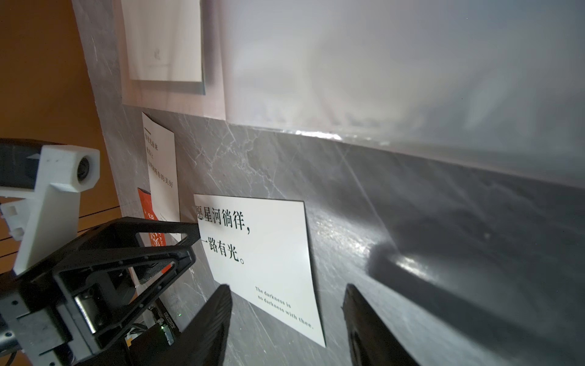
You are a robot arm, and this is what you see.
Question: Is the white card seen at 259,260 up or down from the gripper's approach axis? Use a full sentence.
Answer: To aim directly at the white card seen at 259,260, the end effector must shift, in its own frame, down.

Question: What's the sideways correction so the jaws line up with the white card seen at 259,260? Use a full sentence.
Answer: Laterally, the white card seen at 259,260 lies away from the gripper tips by 2.3 centimeters to the left.

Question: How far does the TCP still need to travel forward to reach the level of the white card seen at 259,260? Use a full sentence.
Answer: For the fingertips to be even with the white card seen at 259,260, the arm must advance 5.7 centimeters.

